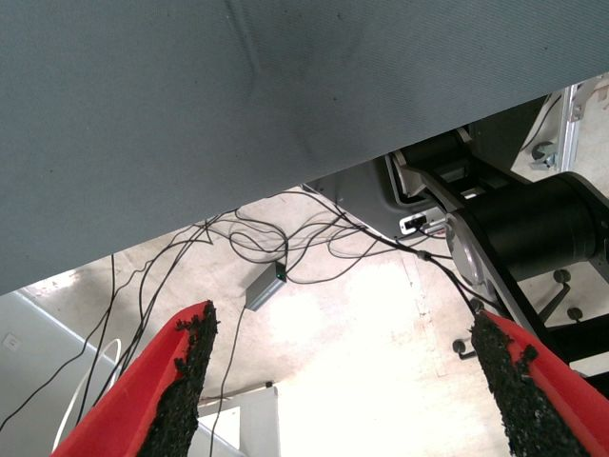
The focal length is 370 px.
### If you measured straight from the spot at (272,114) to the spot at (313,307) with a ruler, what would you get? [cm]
149.4 cm

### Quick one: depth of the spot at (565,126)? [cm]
112.5 cm

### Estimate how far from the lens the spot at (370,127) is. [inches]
8.1 in

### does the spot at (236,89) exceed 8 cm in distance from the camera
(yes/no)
Yes

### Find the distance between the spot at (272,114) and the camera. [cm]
19.4 cm

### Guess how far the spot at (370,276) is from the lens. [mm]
1560 mm

